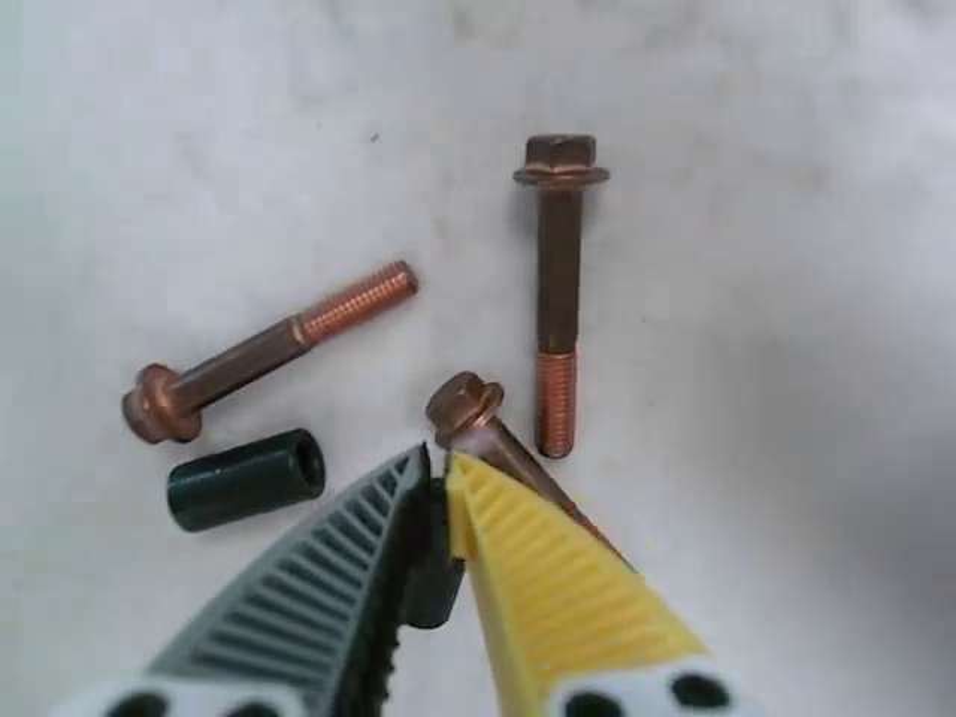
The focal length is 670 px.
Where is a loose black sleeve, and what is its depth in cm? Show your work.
Location: (247, 480)
Opposite edges: (169, 504), (323, 458)
Size in pixels = sqrt((323 - 169)^2 + (504 - 458)^2) = 161 px
Physical size ≈ 4.1 cm
Depth = focal length * physical size / size in pixels = 670 * 4.1 / 161 = 17.1 cm
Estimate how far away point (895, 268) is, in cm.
15.7
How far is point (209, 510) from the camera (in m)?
0.174
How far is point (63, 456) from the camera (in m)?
0.191
